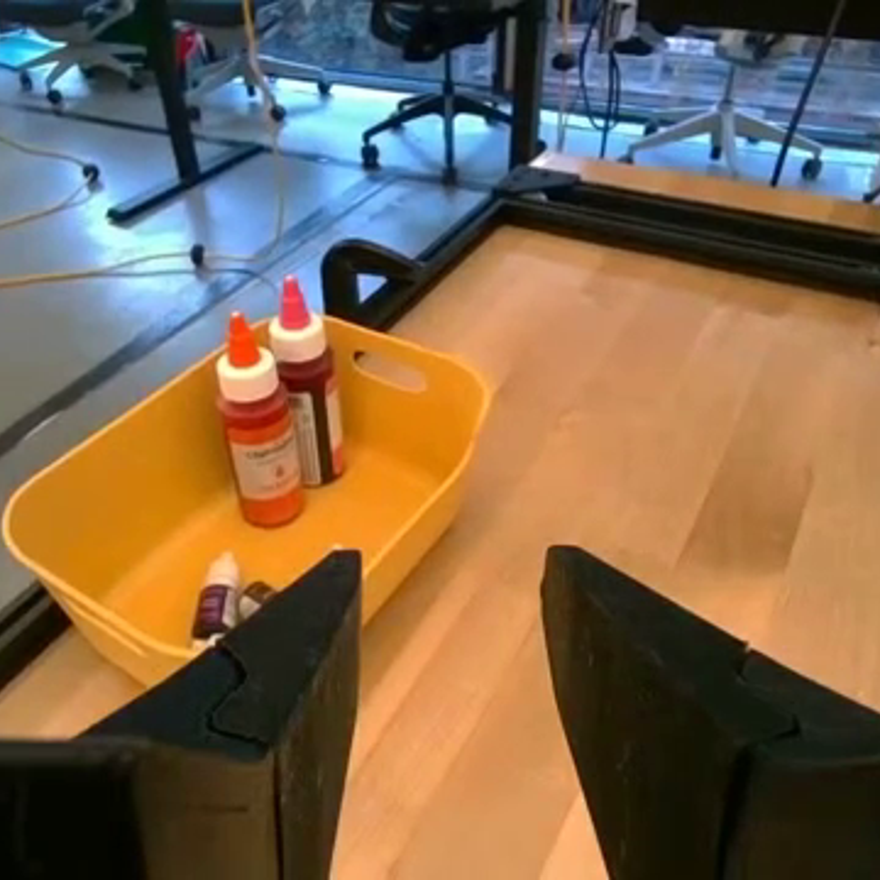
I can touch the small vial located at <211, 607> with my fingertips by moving 9.2 cm left, 13.9 cm down and 22.1 cm forward.
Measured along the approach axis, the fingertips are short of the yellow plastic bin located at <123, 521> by 25.4 cm.
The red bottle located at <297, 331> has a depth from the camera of 39.4 cm.
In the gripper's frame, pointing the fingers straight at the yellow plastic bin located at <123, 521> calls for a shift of 14.0 cm left and 11.1 cm down.
